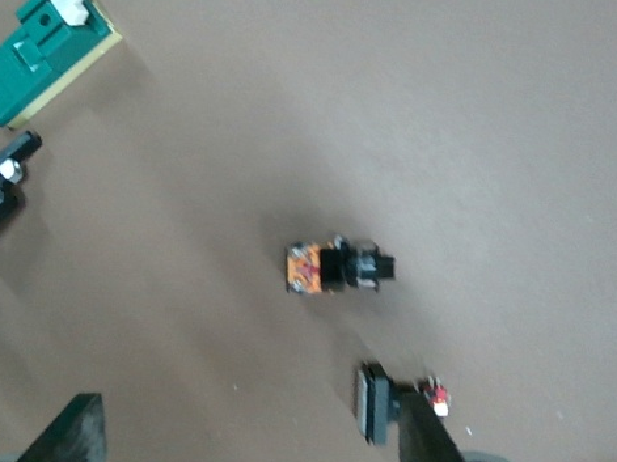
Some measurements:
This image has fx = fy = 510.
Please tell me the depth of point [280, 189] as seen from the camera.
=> 15.4 in
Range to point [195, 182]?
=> 15.6 in
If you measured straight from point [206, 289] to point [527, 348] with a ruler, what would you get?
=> 9.7 in
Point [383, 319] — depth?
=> 15.3 in
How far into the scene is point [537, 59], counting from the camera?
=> 14.4 in
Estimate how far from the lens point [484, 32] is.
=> 14.5 in
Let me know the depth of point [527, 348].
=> 15.0 in
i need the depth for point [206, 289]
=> 15.8 in
